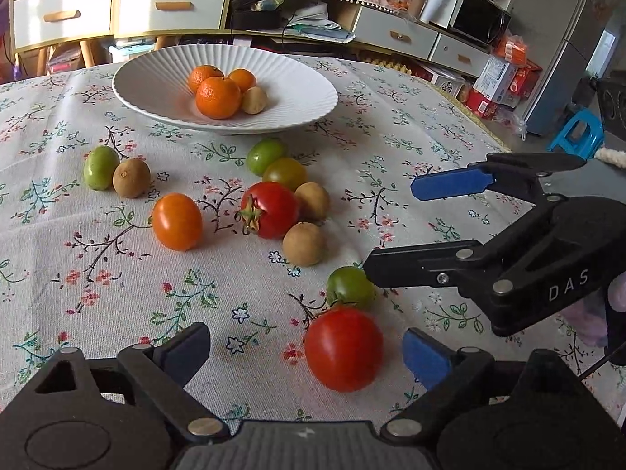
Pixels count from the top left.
Operator: If the orange tomato at [176, 214] were pushed a little toward the right edge of the frame, would it get farther from the centre?
Robot: no
Operator: If the red tomato at [344, 342] got shoved away from the orange tomato at [176, 214], would it move to the right from the camera's view?
Robot: yes
Operator: To swap the red tomato at [344, 342] and the small brown fruit at [130, 181], which way should someone at the camera slide the red tomato at [344, 342], left or right?
Robot: left
Operator: Is the left half of the image free of the small brown fruit at [130, 181]?
Robot: no
